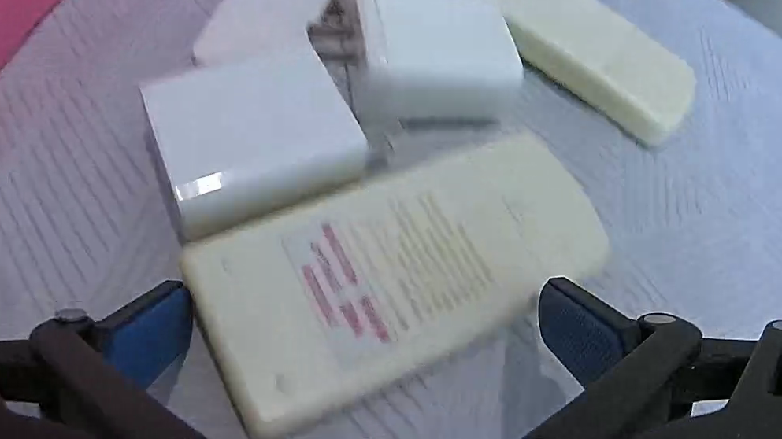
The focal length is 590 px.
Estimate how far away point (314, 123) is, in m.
0.169
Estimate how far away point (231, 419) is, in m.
0.140
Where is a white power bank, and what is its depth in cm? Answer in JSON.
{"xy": [326, 300], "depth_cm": 14.5}
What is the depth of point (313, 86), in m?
0.176
